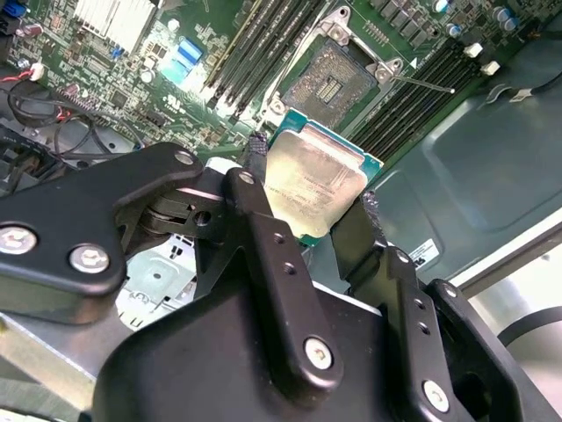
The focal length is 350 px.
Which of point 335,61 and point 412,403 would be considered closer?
point 412,403

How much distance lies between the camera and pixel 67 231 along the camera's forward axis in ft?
0.209

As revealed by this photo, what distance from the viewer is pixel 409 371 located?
2.76 inches

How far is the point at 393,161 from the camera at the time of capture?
31.0cm

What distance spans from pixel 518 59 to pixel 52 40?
35.0cm

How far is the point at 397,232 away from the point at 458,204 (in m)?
0.050

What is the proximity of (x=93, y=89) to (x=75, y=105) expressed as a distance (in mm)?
21

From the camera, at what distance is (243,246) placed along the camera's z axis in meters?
0.086

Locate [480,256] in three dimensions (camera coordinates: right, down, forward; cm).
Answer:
(10.9, 2.5, 18.6)

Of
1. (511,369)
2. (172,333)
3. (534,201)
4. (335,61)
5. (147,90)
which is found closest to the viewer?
(172,333)

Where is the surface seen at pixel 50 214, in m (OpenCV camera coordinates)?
(-0.043, 0.001, 0.065)

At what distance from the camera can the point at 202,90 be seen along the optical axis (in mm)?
281

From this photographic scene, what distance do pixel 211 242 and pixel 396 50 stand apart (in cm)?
22.4

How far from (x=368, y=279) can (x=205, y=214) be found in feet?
0.195

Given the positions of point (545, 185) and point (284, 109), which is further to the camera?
point (284, 109)

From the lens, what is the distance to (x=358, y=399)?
6.6 centimetres

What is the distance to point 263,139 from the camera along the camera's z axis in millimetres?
141

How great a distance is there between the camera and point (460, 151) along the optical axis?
256 mm

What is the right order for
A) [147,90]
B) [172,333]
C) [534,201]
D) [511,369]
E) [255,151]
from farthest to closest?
[147,90], [534,201], [255,151], [511,369], [172,333]

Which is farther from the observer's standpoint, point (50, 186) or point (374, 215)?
point (374, 215)

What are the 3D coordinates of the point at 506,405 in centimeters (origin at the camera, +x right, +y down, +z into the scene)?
(5.3, 4.6, 8.0)

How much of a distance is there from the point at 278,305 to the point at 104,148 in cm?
29.4

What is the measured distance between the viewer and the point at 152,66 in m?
0.270
